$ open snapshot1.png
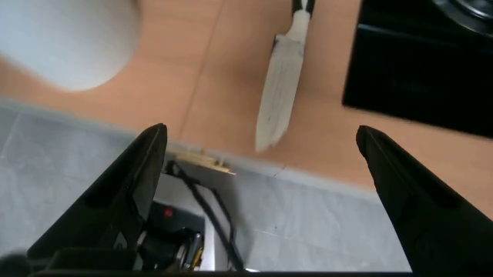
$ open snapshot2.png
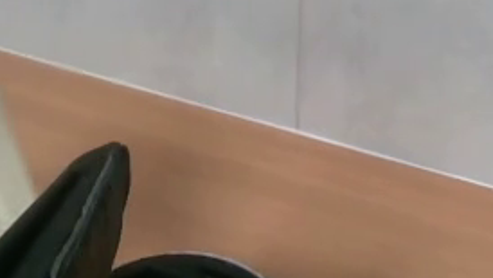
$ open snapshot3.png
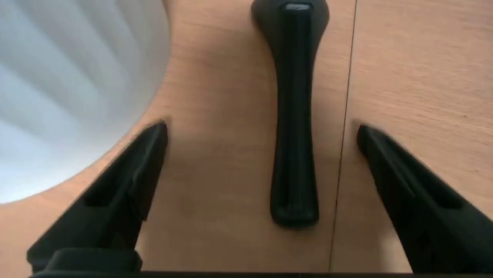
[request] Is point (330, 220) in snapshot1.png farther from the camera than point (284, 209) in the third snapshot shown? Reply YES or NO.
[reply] YES
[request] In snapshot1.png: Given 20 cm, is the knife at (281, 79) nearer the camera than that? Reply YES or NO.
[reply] NO
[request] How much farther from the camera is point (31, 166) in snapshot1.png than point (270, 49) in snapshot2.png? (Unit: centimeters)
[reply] 37.8
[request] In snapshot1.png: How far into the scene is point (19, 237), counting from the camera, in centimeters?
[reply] 110.3
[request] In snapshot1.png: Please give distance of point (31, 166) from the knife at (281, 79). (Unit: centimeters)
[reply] 130.2
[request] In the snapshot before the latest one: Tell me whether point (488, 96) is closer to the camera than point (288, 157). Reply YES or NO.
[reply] YES
